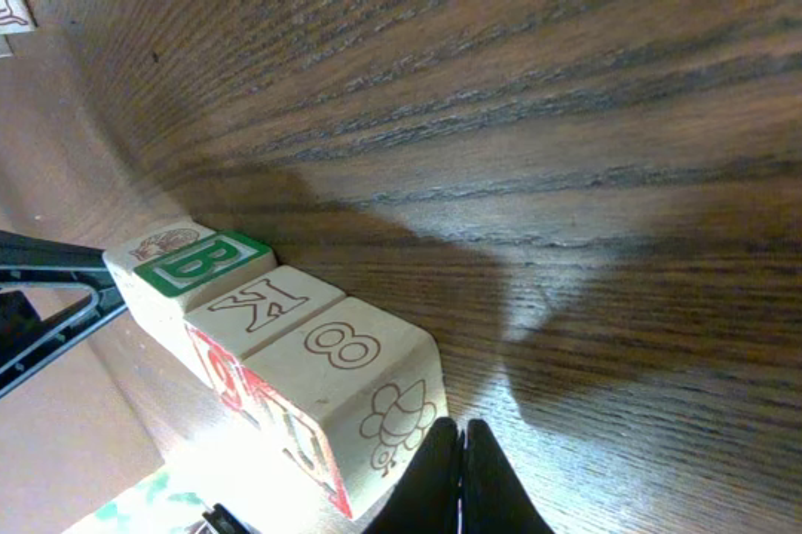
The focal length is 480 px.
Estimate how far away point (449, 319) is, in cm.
9.9
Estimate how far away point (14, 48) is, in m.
0.235
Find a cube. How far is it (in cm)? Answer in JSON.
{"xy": [345, 378], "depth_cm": 9.1}
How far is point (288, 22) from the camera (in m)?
0.091
